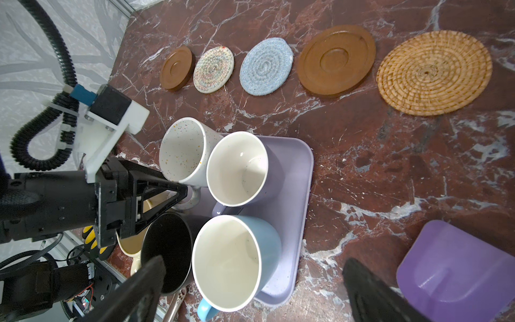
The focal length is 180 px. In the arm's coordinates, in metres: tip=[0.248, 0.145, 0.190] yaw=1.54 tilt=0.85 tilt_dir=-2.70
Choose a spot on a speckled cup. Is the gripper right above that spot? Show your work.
Speckled cup: pixel (181, 150)
Where the gripper would land: (308, 234)
Gap right in the picture ~ -0.185 m
Gap up in the picture ~ 0.121 m
Picture right, in the arm's axes = (cos(yaw), sin(yaw)) = (cos(1.54), sin(1.54)) = (0.031, 1.000)
Picture up, in the arm's axes = (-sin(yaw), cos(yaw)) = (-1.000, 0.031)
Move = gap right * picture right + gap up * picture up = -0.185 * (0.031, 1.000) + 0.121 * (-1.000, 0.031) = (-0.127, -0.181) m
Goal = tip + move = (0.248, 0.145) + (-0.127, -0.181) = (0.121, -0.036) m
Distance to move = sqrt((-0.127)**2 + (-0.181)**2) = 0.221 m
Lined up (within 0.02 m)? 0.221 >= 0.02, so no
